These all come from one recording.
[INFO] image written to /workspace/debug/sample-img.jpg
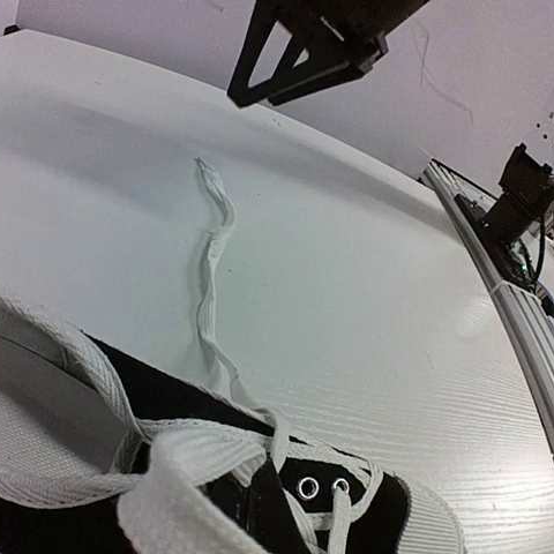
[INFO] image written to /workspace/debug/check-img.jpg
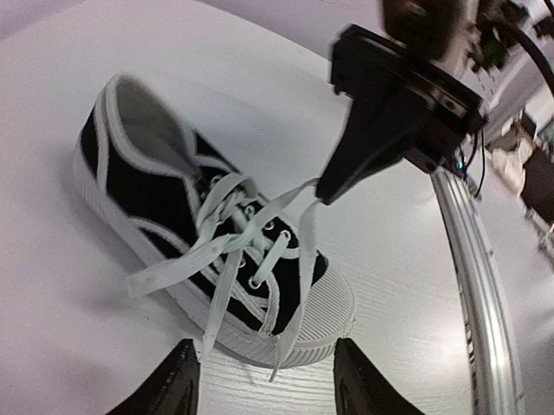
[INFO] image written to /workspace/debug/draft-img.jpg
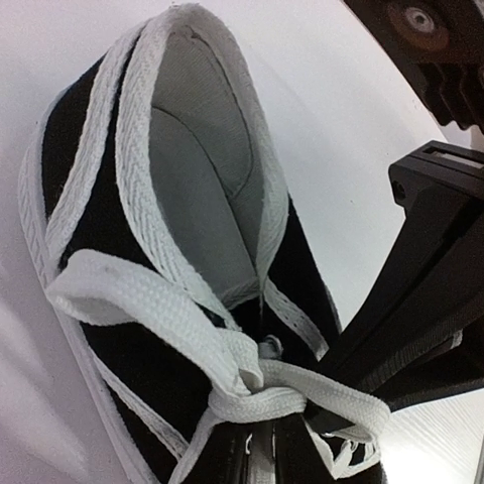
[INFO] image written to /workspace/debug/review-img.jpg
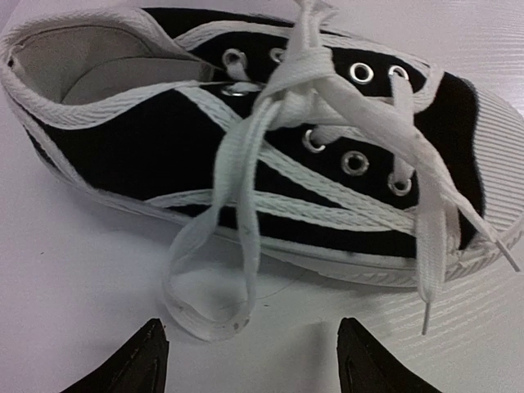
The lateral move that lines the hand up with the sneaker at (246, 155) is 0.2 cm to the left.
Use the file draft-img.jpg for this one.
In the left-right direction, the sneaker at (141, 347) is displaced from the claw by 2.8 cm to the left.
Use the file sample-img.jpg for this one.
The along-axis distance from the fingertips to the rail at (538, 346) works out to 21.9 cm.
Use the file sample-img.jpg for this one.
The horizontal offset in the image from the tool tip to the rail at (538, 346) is 31.8 cm to the right.
